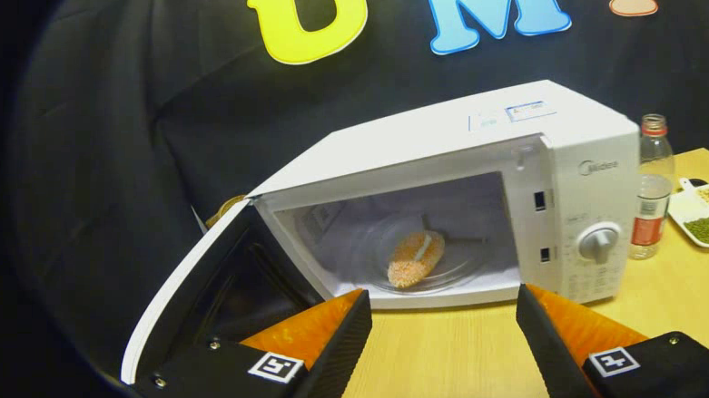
For this photo, is the bottle at column 653, row 199 or the spot at column 481, row 45 closer to the camera?

bottle at column 653, row 199

how far the microwave oven at column 484, row 203 from the spot at column 615, row 189
Use mm. No need to be exact. Just the number.

305

Can you tell how far the microwave oven at column 484, row 203 is from the camera in mm? No need to be exact. Just the number.

464

The spot at column 267, row 99 is how far from the camera in mm? No need to be exact. Just the number.

664

Between the bottle at column 653, row 199 and the food at column 415, row 257, how far is it in mm? No need to be exact. Just the number.

309

What distance separates the spot at column 490, row 43 from the spot at column 531, row 128 in mm? No need to be exact. Just the number.

412

Checking: how far is the spot at column 491, row 133 from my camera right now in mm? No need to be exact. Just the number.

225

Measure the straight-line distance from the spot at column 267, row 99 to the spot at column 491, row 133. Use mm. No need to be exact. Just the number.

596

